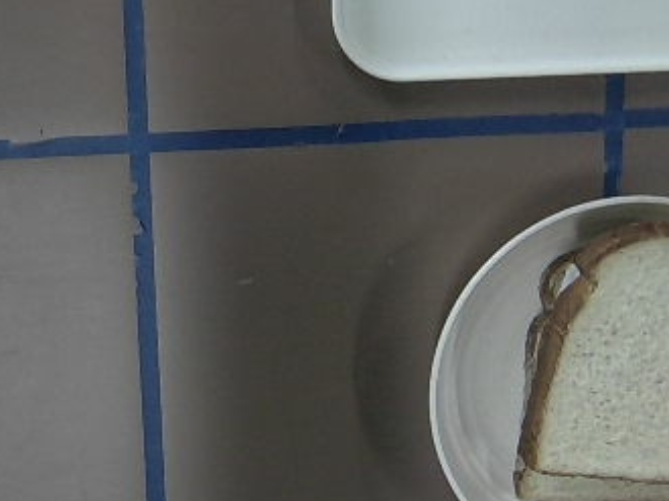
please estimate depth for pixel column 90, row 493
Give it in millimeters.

That's 474 mm.

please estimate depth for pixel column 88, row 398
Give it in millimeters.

That's 463 mm.

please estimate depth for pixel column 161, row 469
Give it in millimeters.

That's 477 mm.

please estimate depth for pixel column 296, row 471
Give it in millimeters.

That's 488 mm.

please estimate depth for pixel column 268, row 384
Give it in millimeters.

That's 476 mm.

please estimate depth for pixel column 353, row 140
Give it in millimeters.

That's 455 mm.

